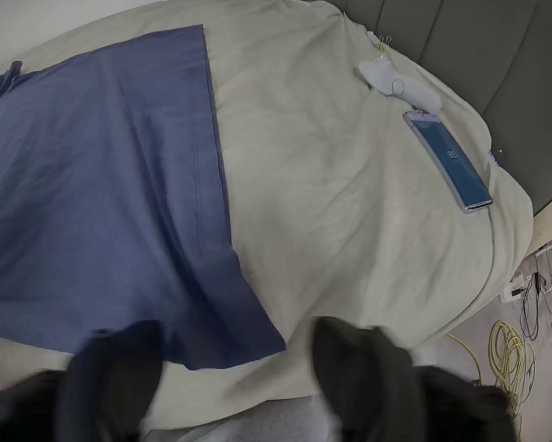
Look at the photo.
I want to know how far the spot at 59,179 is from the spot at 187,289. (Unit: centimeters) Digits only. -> 17
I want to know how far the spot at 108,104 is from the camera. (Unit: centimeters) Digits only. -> 20
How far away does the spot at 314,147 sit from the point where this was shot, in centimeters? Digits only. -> 20
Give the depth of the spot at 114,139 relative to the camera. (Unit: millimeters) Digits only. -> 181
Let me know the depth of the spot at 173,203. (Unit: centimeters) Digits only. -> 16
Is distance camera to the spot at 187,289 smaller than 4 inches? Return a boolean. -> false
